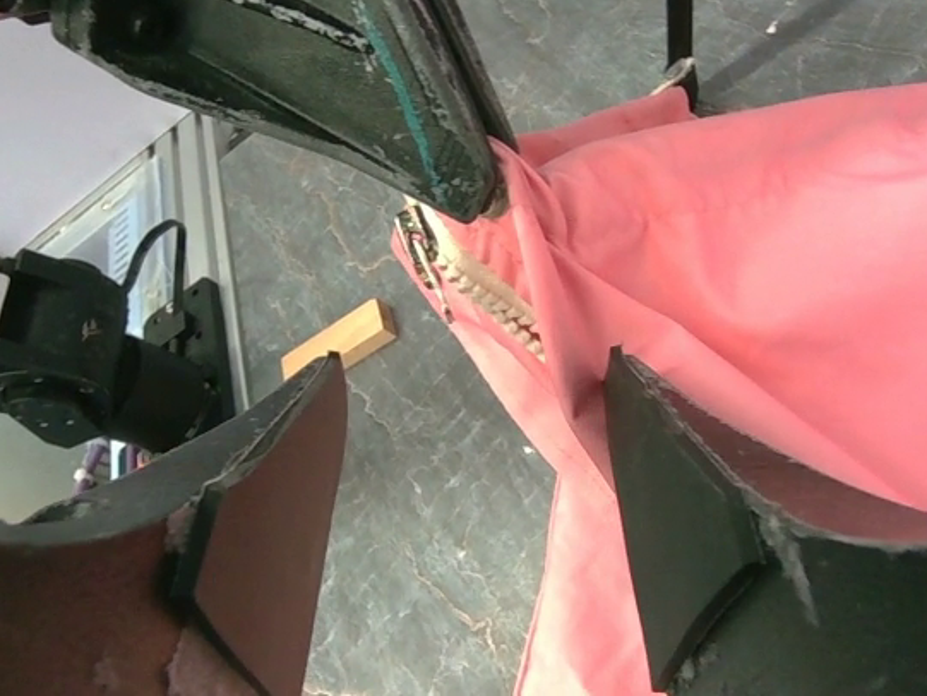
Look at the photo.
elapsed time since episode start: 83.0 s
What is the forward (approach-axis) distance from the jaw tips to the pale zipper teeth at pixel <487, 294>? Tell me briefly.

The pale zipper teeth at pixel <487, 294>: 1.7 cm.

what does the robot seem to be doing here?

It looks like it's handling a pink fabric item with a zipper, maybe to open or close it.

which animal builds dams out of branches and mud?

the beaver

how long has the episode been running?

It's been running for 83.0 s.

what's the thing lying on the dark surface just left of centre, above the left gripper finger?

a small wooden block

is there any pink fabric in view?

yes, on the right side

